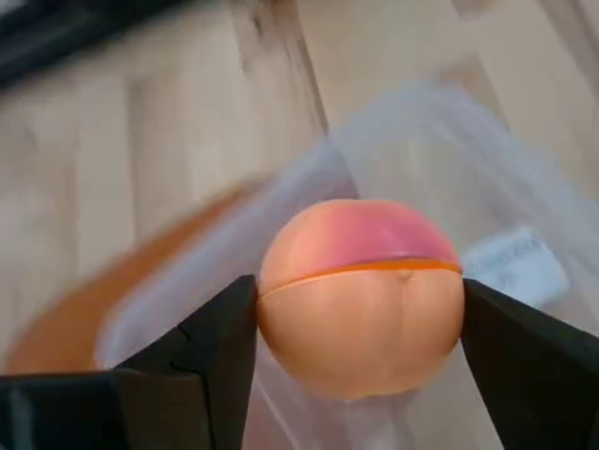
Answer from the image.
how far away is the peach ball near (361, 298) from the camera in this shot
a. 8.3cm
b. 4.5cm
a. 8.3cm
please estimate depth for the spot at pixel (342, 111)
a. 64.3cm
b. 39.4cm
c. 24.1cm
c. 24.1cm
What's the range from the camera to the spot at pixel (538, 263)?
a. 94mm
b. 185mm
b. 185mm
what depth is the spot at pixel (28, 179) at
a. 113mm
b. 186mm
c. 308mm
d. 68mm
c. 308mm
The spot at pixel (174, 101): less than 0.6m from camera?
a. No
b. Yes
b. Yes
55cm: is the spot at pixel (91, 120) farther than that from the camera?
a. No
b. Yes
a. No
